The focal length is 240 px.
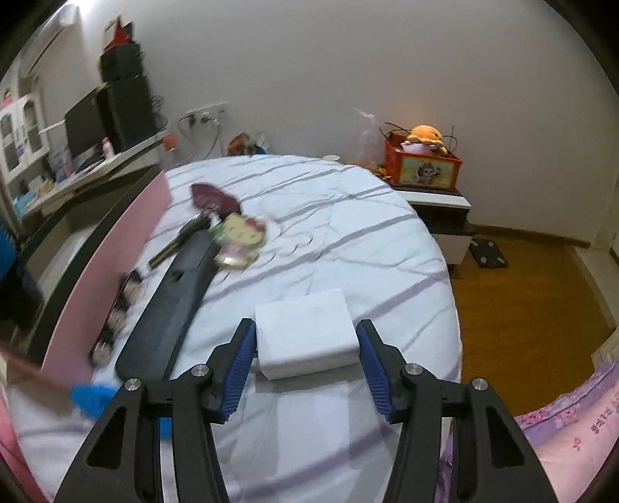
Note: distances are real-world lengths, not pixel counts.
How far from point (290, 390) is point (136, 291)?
15.0 cm

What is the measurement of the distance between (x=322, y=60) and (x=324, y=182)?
936mm

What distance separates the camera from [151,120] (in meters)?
0.865

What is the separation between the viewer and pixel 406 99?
83.2cm

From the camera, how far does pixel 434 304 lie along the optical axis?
0.137m

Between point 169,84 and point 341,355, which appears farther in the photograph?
point 169,84

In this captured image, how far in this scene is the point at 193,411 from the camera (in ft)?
0.174

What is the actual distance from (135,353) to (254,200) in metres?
0.195

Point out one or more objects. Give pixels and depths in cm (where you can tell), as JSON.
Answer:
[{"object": "long black bar", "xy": [174, 293], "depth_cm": 14.7}, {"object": "white rectangular box", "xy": [305, 332], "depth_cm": 11.0}, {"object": "dark red fan", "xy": [212, 197], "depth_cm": 23.7}, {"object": "pink panel", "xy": [96, 271]}, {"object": "quilt", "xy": [348, 240], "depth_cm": 18.9}, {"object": "cartoon-cat card", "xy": [240, 236], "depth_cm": 19.5}]

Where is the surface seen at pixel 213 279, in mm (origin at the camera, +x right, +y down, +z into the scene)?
(-69, 11, 169)

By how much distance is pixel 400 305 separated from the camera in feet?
0.455

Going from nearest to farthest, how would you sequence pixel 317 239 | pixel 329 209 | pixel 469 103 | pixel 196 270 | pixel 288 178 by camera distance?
pixel 196 270, pixel 317 239, pixel 329 209, pixel 288 178, pixel 469 103

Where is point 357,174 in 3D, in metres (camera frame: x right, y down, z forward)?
(0.066, -0.115, 0.284)

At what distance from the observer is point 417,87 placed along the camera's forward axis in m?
0.779

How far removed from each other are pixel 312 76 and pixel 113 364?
1160 millimetres

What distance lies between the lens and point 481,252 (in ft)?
3.786

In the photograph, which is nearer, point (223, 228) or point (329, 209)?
point (223, 228)

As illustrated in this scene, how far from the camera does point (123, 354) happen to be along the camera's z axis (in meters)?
0.113
